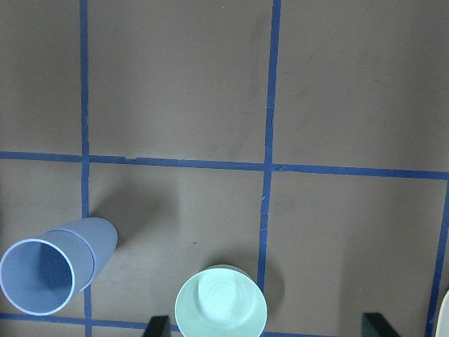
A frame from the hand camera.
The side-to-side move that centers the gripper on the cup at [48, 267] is 23.4 centimeters to the left.
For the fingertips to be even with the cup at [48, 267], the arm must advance 27.2 centimeters.
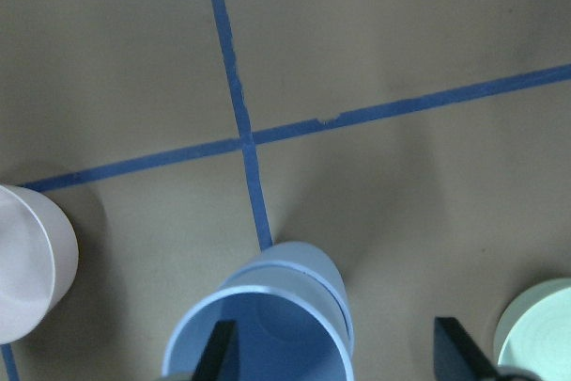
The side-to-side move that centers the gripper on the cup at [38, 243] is 22.0 centimeters to the left.
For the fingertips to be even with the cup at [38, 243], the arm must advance 18.2 centimeters.
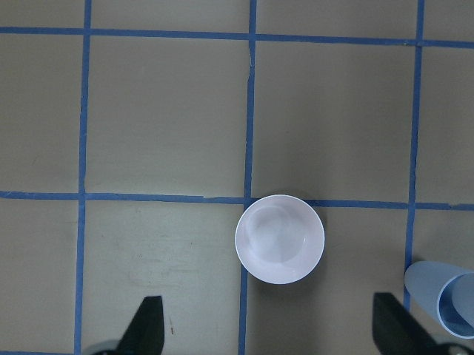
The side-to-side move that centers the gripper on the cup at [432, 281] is 22.6 centimeters to the right.
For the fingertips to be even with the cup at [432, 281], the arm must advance 25.9 centimeters.
